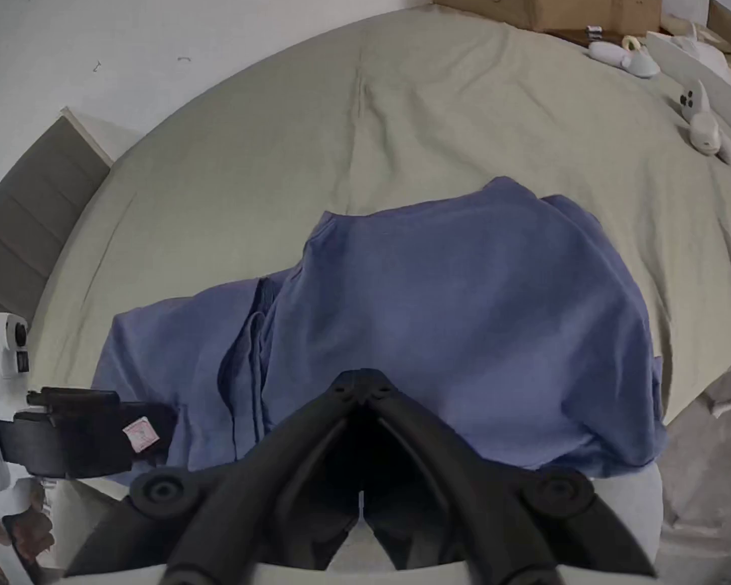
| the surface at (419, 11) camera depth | 564 mm |
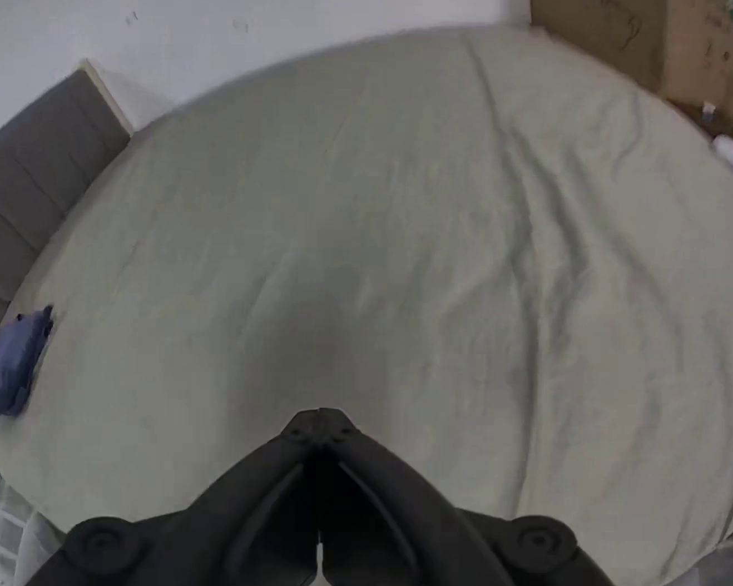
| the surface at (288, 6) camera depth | 657 mm |
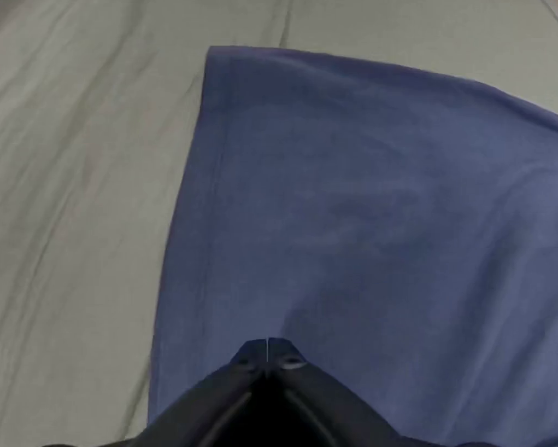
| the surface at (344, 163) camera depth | 173 mm |
